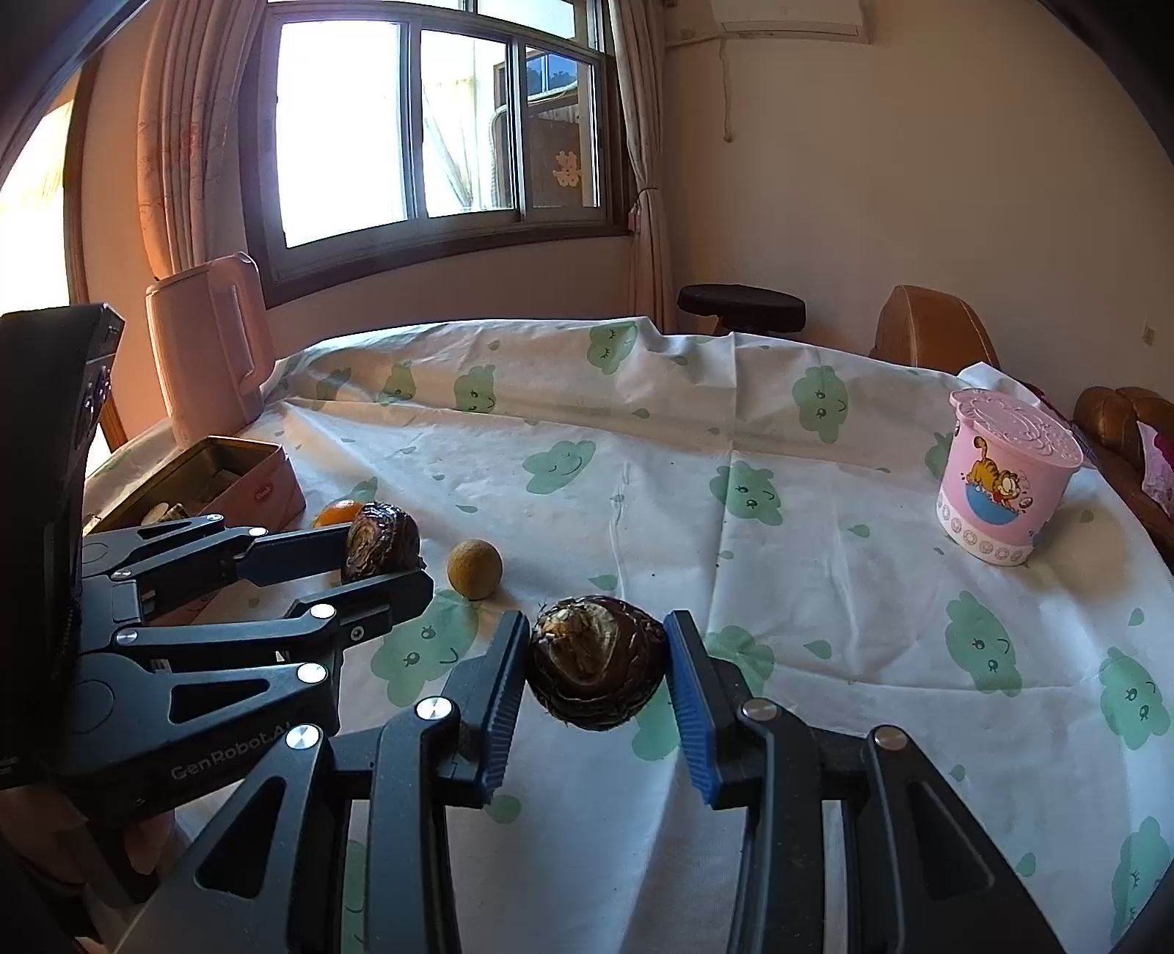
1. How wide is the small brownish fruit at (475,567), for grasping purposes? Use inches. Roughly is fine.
1 in
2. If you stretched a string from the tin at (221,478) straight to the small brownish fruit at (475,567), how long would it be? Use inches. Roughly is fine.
12 in
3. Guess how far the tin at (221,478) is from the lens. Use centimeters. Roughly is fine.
31 cm
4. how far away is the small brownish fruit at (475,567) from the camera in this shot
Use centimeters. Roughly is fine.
20 cm
